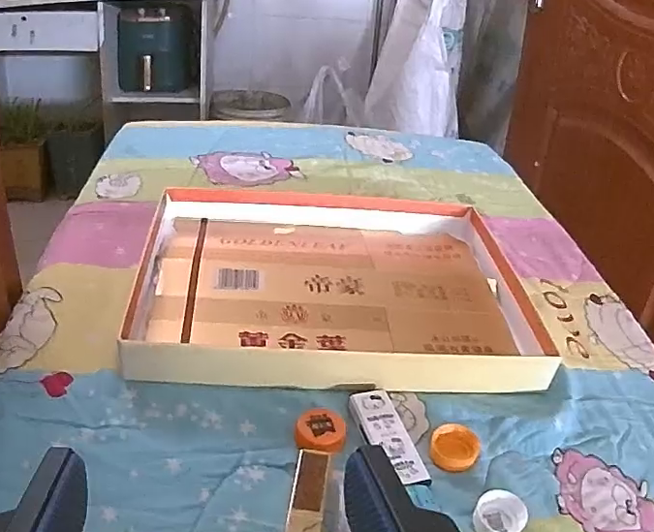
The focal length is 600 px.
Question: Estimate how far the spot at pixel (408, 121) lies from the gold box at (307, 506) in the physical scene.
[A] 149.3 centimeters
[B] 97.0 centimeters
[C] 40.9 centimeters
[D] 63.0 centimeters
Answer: A

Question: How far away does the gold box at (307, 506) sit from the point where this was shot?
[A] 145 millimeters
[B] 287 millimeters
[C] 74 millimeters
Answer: B

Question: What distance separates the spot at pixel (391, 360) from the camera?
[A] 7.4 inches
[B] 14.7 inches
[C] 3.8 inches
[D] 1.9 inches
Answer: B

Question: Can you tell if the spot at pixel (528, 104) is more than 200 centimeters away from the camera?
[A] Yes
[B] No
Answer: B

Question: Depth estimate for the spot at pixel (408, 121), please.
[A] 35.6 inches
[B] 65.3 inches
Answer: B

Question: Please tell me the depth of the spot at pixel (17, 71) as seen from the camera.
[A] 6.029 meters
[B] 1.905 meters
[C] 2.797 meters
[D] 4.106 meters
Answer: B

